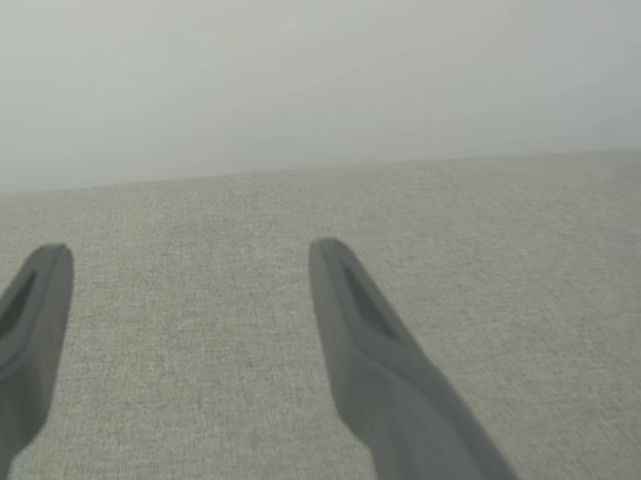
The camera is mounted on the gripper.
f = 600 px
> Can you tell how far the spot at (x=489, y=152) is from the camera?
0.703 metres
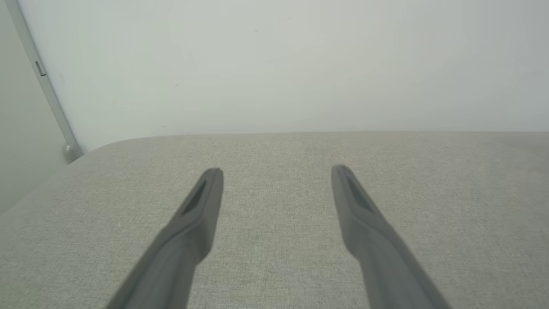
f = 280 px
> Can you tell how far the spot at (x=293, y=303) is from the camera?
0.216 metres
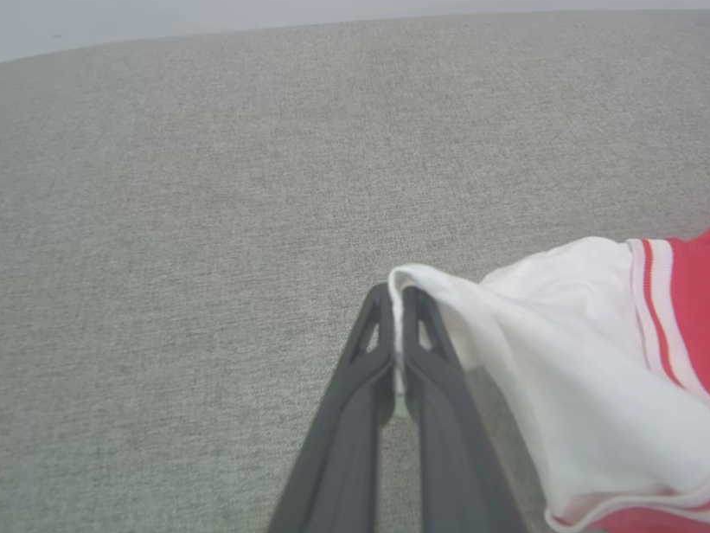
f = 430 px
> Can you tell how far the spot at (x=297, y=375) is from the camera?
0.174 metres
